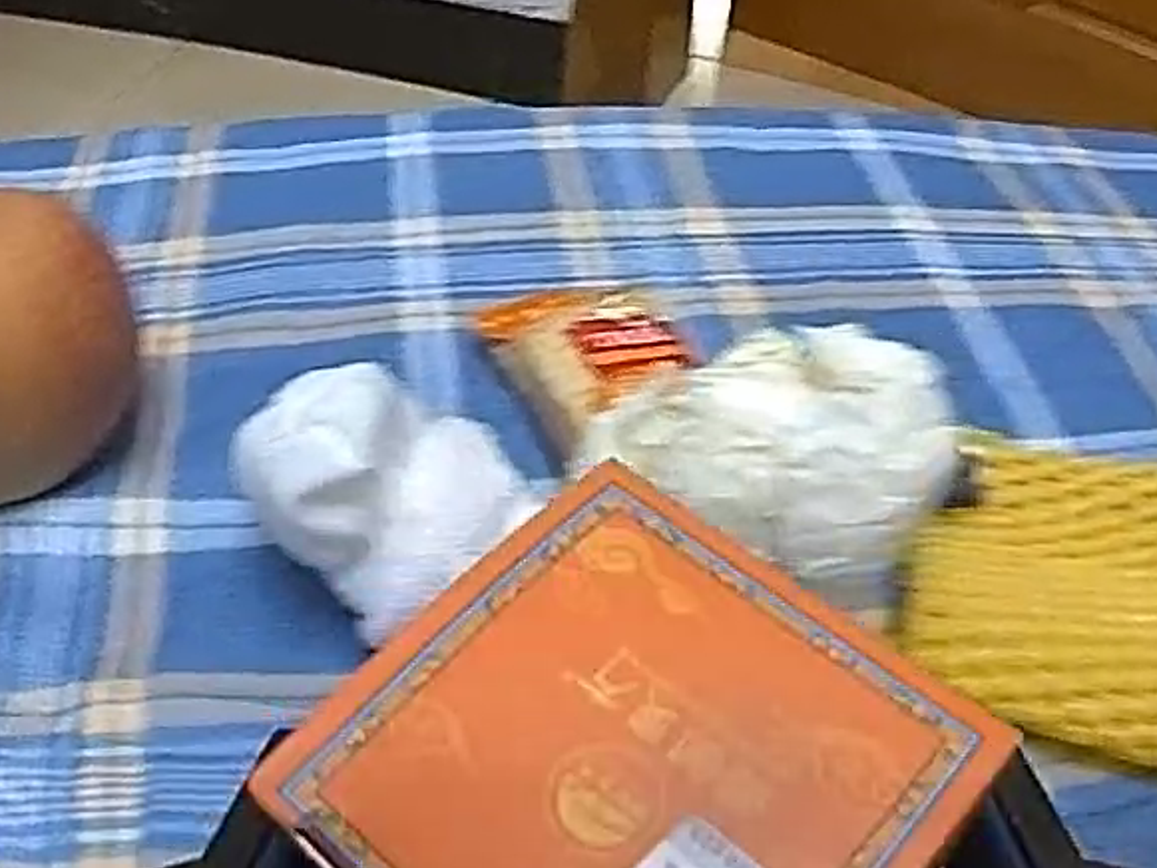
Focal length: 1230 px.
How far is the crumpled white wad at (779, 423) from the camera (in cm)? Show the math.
Physical span ≈ 4.3 cm
Edges: (683, 370), (937, 511)
Apparent span = √((937 − 683)² + (511 − 370)²) = 291 px
Depth = focal length × physical span / apparent span = 1230 × 4.3 / 291 = 18.2 cm
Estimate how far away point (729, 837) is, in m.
0.09
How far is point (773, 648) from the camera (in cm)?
9.5
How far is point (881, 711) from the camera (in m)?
0.09
